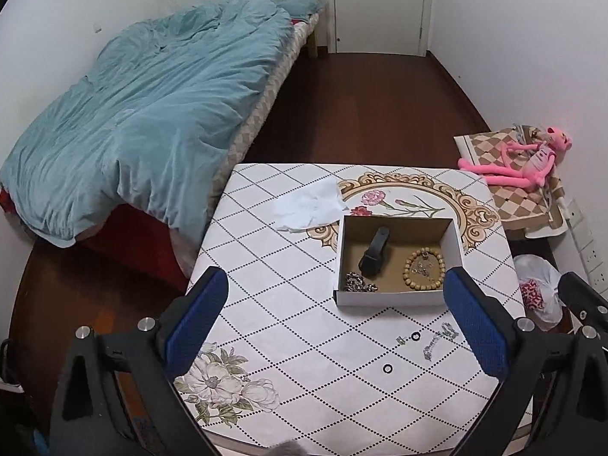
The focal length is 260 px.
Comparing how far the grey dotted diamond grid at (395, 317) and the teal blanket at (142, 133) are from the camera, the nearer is the grey dotted diamond grid.
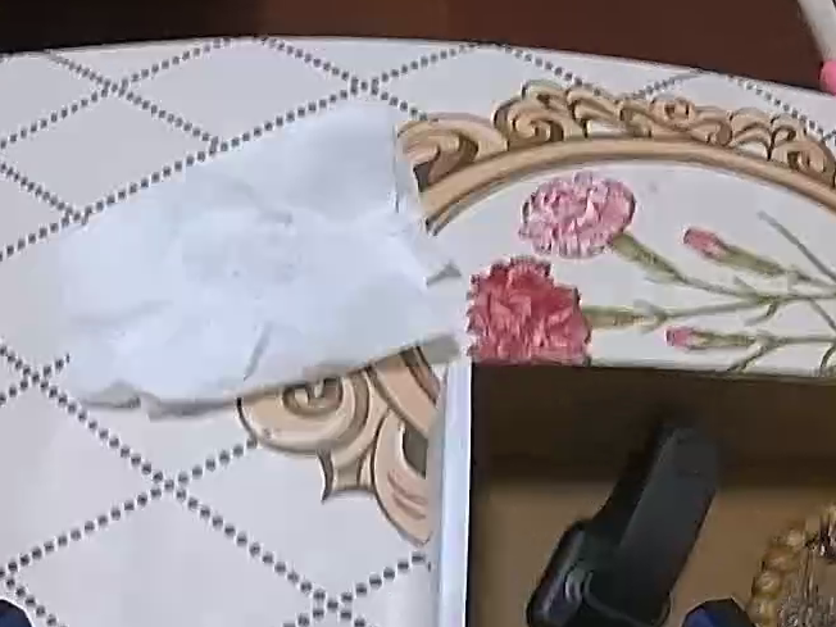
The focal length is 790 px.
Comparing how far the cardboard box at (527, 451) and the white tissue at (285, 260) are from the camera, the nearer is the cardboard box.
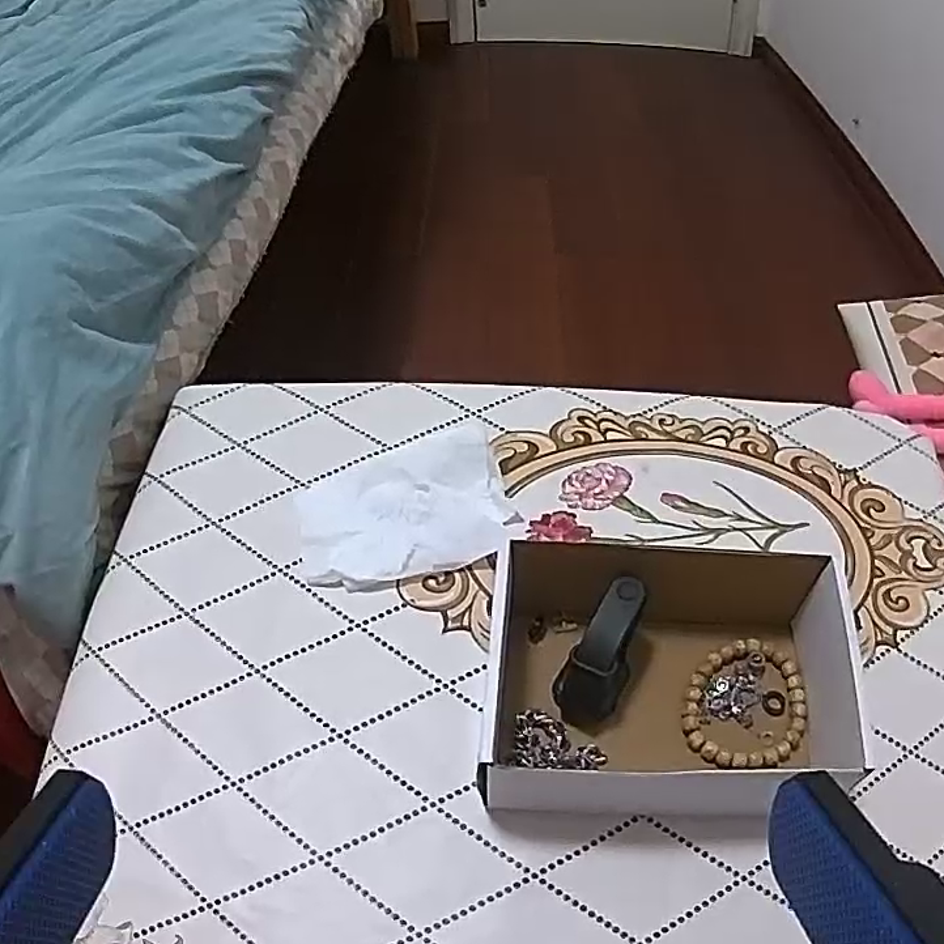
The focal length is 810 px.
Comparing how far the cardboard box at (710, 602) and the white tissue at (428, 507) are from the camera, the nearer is the cardboard box.
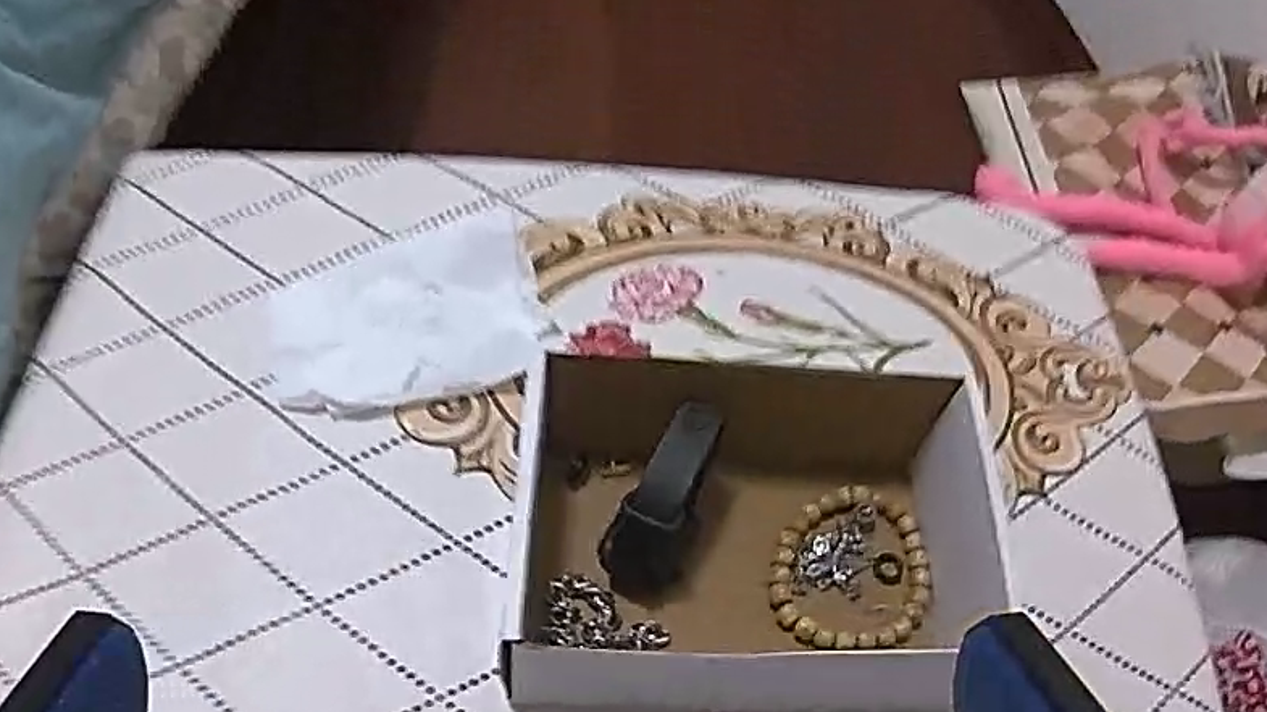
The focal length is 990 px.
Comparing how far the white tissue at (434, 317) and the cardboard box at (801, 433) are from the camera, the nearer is the cardboard box.
